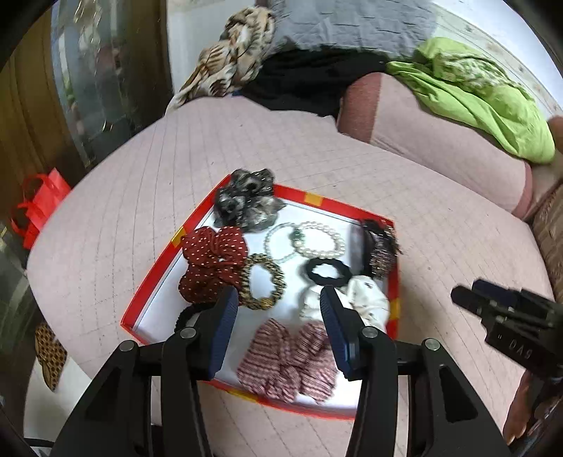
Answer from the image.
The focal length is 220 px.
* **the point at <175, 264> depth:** 238 millimetres.
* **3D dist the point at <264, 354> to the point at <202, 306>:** 83 millimetres.
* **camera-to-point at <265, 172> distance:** 282 millimetres.
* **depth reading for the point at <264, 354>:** 158 millimetres.
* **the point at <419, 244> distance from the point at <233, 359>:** 315 millimetres.
